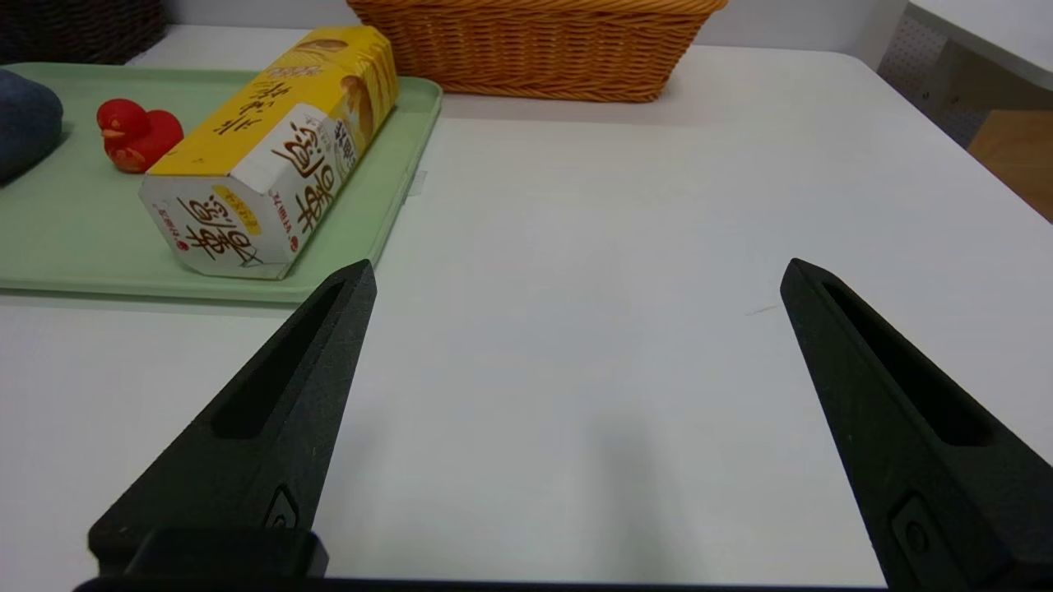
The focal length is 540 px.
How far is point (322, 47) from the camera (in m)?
0.351
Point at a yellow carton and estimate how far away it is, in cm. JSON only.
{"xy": [243, 186], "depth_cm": 23.1}
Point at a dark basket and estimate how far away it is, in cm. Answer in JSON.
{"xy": [89, 31], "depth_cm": 45.6}
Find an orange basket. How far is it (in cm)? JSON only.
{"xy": [586, 50], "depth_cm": 40.9}
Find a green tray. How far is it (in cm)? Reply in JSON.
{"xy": [82, 243], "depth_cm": 29.1}
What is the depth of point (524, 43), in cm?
40.7
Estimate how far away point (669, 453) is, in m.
0.209
